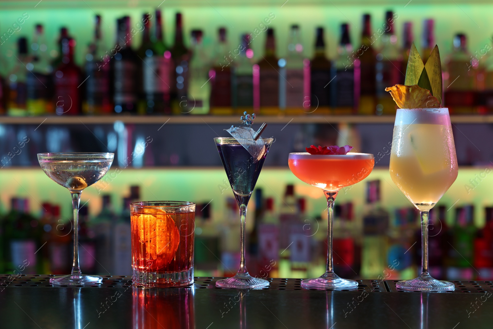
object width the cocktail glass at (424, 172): 8.6 centimeters
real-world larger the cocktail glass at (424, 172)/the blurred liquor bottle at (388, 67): The blurred liquor bottle
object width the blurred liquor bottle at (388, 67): 8.0 centimeters
